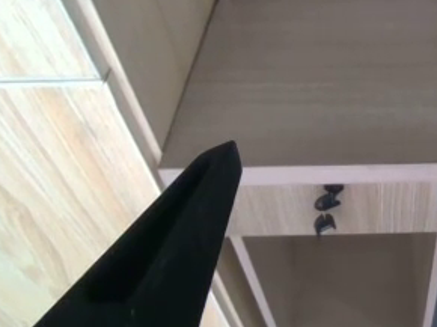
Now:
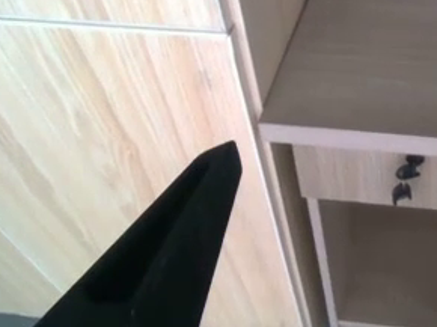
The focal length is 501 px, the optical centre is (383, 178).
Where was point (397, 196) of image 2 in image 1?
[319, 227]
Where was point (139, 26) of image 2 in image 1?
out of view
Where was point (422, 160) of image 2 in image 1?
[341, 188]
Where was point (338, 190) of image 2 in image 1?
[259, 226]
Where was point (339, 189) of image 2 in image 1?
[260, 225]
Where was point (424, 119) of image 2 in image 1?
[337, 146]
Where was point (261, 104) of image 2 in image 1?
[159, 148]
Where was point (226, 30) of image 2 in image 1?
[101, 77]
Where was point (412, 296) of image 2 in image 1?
[361, 313]
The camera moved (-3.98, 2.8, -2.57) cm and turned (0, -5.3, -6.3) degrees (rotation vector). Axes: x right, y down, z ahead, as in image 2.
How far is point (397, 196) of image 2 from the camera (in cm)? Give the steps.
Match in image 1: (319, 227)
Lens distortion: small
Without the rotation = (319, 227) rotated by (0, 5.3, 6.3) degrees = (361, 222)
Shift in x = 361 - 397 = -36 px
Pixels from centre = 361 - 383 = -22 px
Depth = (focal length * move right - pixels from centre * move ahead) / shift = (501 * (-3.98) - (-22) * (-2.57)) / (-36) = (-1993.98 - 56.54) / (-36) = -2050.52 / (-36) = 57.0 cm
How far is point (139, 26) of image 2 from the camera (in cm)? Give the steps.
Match in image 1: out of view, so can't triangulate
Estimated depth: about 45.3 cm
